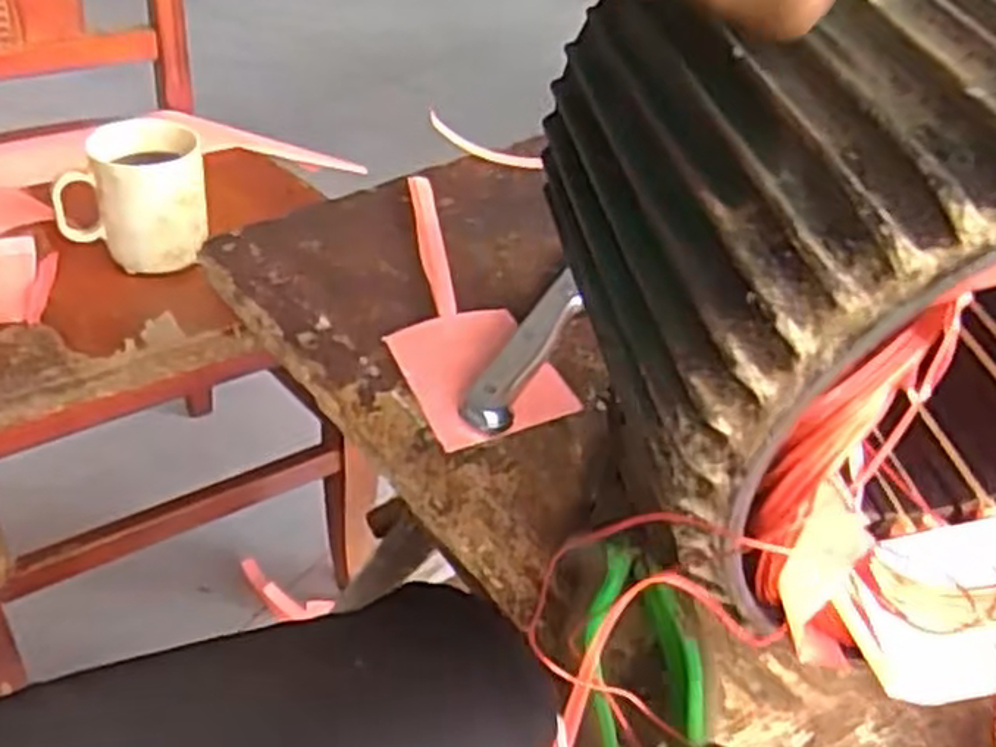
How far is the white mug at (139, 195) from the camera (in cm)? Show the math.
Opposite edges: (50, 198), (206, 198)
True size ≈ 12.4 cm
Size in the image = 206 - 50 = 156 px
Focal length ≈ 990 px
Distance = focal length * true size / size in the image = 990 * 12.4 / 156 = 78.7 cm
